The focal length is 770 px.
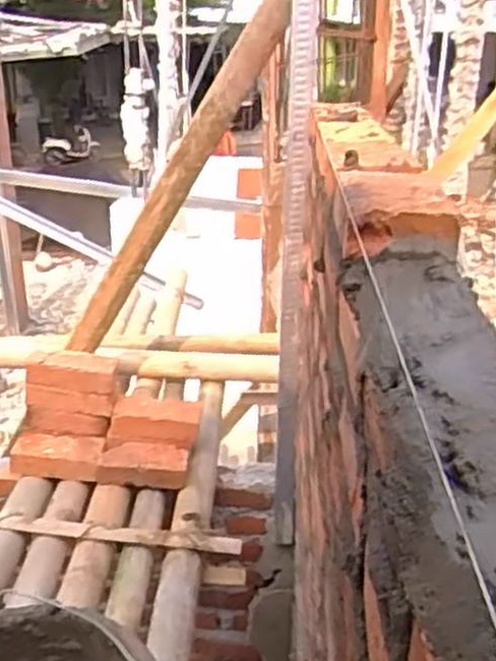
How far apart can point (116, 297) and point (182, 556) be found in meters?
0.490

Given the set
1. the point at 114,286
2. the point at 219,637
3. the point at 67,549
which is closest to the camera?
the point at 67,549

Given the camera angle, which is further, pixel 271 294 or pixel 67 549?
pixel 271 294

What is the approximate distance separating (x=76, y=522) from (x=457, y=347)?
0.961 metres

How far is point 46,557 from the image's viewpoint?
1.173 m

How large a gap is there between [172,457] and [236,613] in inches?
16.20

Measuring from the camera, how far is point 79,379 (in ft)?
4.566

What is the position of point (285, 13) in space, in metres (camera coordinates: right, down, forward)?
(0.055, -0.470, 1.165)

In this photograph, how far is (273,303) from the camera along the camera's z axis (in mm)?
2303

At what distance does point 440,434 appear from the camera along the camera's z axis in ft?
1.044

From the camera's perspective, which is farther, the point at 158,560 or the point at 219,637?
the point at 219,637

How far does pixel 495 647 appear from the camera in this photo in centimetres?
20.9

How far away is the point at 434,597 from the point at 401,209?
13.53 inches

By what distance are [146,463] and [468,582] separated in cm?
114.5

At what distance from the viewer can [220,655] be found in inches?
64.58

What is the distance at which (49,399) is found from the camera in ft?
4.561

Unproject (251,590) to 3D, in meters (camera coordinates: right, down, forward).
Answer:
(0.007, 0.525, 1.538)

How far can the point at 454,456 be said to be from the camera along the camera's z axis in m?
0.306

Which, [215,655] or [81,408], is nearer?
[81,408]

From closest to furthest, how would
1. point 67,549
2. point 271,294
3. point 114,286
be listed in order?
point 67,549 < point 114,286 < point 271,294

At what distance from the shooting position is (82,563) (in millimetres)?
1153

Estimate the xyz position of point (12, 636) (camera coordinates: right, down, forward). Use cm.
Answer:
(-24.6, 31.9, 79.0)

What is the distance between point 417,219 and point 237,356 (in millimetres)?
1157
